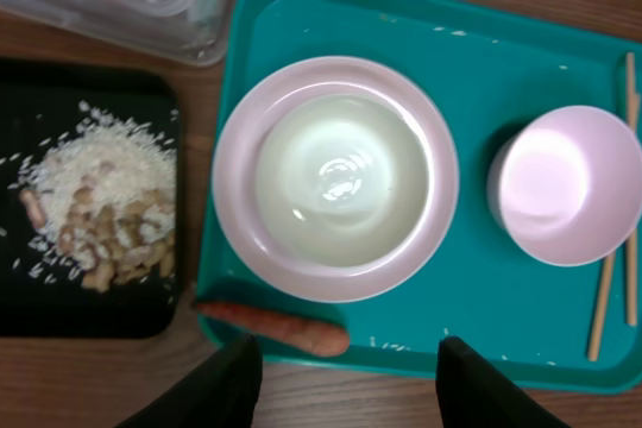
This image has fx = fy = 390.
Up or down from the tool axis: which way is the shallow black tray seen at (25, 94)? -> Up
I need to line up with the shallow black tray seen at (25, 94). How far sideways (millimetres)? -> Left: 238 mm
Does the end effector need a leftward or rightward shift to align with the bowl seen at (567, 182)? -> Right
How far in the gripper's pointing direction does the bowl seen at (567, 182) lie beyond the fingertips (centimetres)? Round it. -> 24 cm
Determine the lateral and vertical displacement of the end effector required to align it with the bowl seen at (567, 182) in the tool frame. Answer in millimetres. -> Right: 186 mm, down: 47 mm
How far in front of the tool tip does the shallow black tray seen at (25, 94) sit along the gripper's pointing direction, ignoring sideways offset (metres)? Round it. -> 0.22 m
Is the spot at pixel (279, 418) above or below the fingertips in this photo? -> Below
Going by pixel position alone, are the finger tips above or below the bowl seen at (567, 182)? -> Below
